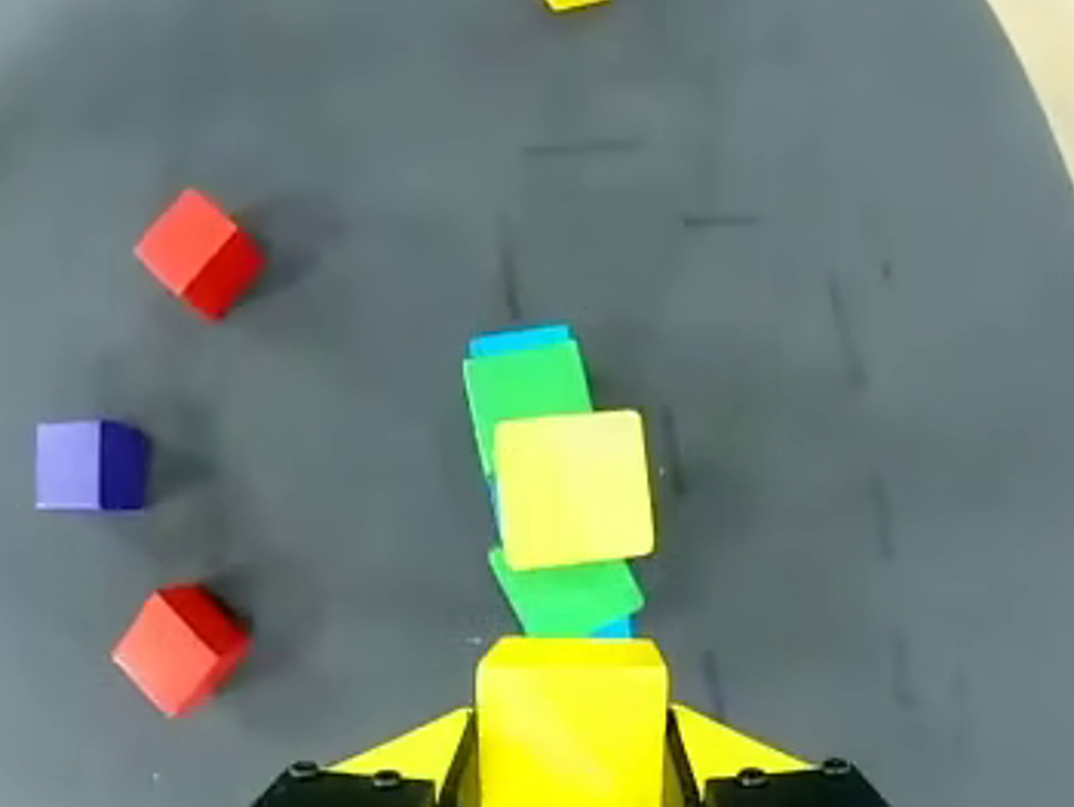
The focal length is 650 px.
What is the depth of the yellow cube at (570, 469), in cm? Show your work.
Physical size ≈ 3.0 cm
Edges: (564, 414), (581, 563)
Size in pixels = sqrt((581 - 564)^2 + (563 - 414)^2) = 150 px
Depth = focal length * physical size / size in pixels = 650 * 3.0 / 150 = 13.0 cm
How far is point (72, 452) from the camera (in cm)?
16.1
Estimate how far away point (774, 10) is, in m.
0.254
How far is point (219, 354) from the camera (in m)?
0.201
